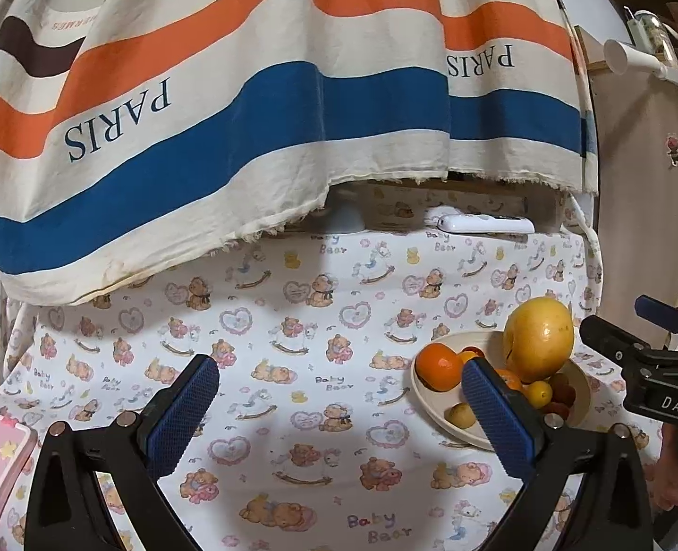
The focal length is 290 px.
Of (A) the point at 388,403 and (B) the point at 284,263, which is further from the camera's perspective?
(B) the point at 284,263

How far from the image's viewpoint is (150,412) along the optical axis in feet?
0.216

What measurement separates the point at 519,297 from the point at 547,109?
10.62 inches

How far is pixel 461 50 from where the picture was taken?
29.3cm

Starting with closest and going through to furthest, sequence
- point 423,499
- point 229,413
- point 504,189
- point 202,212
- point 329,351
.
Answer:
point 423,499, point 202,212, point 229,413, point 329,351, point 504,189

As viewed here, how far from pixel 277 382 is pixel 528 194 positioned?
46.0 cm

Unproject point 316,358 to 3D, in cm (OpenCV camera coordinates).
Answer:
(-2.6, 9.3, 31.5)

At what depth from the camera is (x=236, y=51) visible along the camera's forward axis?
17.1 cm

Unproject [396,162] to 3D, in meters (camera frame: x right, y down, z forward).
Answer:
(0.053, -0.102, 0.246)

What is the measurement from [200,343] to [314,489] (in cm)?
20.5

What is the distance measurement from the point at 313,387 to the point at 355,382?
1.75 inches

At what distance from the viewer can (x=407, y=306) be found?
0.333 metres

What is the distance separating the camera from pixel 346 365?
31.5 cm

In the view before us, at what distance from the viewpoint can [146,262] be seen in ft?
0.679

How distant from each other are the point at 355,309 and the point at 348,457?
16.5cm

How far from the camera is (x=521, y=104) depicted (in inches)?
9.85

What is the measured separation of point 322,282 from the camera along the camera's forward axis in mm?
303

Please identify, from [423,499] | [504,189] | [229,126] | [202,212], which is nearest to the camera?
[423,499]

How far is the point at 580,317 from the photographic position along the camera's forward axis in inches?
15.72

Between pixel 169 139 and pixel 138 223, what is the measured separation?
7.6 cm

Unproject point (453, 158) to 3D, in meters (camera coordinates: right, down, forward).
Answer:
(0.158, -0.160, 0.354)

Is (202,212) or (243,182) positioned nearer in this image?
(243,182)

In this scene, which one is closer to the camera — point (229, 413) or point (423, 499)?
point (423, 499)
